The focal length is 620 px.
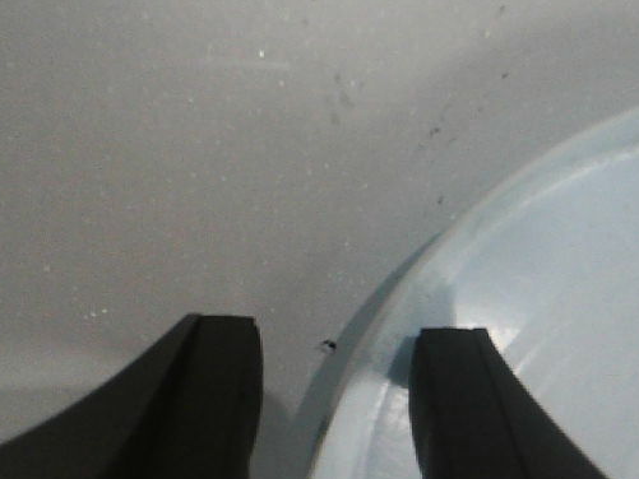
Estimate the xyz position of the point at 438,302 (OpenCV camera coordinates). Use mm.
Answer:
(25, 13, 131)

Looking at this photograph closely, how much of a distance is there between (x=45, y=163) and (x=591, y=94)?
10.8 cm

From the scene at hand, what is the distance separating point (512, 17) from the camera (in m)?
0.122

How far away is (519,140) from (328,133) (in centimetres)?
4.0

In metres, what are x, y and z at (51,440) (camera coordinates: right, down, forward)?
(-0.032, 0.024, 0.077)

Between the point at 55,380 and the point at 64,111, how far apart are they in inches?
2.05

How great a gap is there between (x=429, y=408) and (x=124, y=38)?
8.4 cm

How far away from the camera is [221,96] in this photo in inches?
4.69

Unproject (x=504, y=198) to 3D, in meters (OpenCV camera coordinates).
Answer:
(0.039, -0.009, 0.129)

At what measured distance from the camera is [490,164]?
0.128 meters

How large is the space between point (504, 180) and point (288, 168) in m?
0.045

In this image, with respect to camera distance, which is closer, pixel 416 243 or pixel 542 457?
pixel 542 457

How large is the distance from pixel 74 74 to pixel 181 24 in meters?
0.021

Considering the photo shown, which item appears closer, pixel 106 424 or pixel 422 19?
pixel 106 424

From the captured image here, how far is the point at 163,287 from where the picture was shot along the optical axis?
125 mm

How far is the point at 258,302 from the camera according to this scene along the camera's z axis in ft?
0.420

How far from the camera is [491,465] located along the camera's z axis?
0.081m

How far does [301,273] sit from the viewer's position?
0.420 feet

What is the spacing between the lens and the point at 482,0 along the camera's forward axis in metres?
0.121

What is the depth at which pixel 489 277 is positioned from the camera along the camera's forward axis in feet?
0.432
